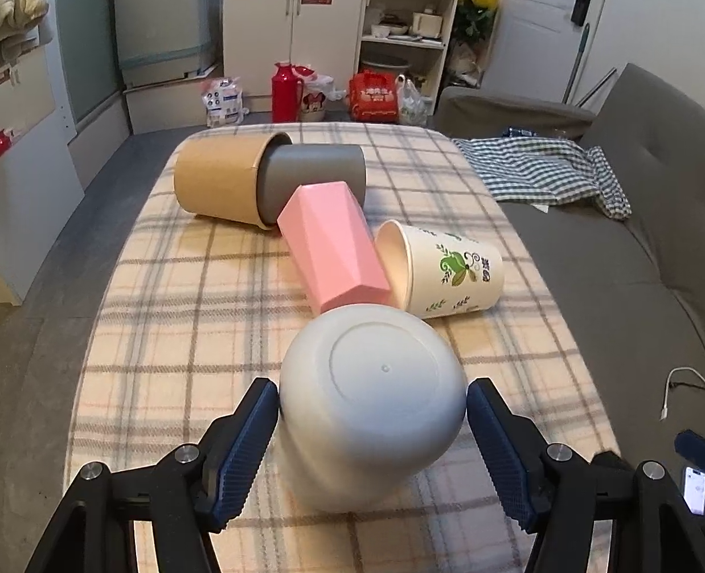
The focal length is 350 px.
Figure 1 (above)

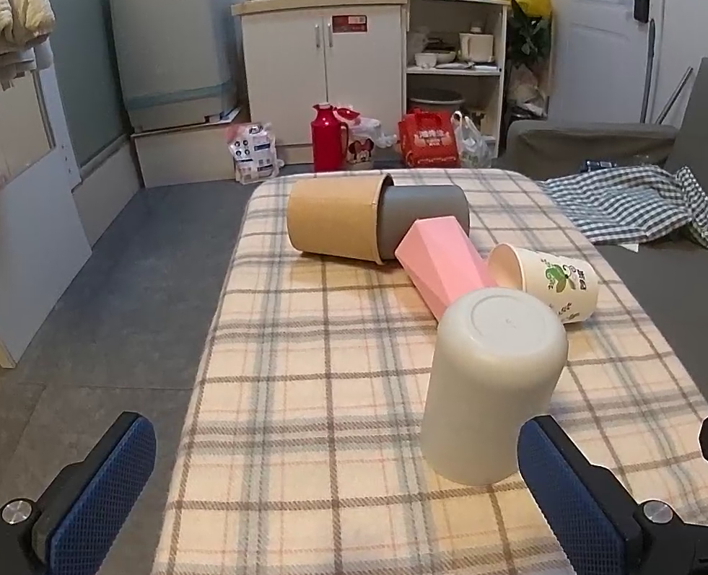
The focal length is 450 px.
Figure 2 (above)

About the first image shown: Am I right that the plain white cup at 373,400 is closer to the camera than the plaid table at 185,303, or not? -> yes
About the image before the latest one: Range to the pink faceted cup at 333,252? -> 221 mm
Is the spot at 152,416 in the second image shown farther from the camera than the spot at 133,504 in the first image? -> yes
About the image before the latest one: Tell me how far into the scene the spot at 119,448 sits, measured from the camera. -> 169 mm
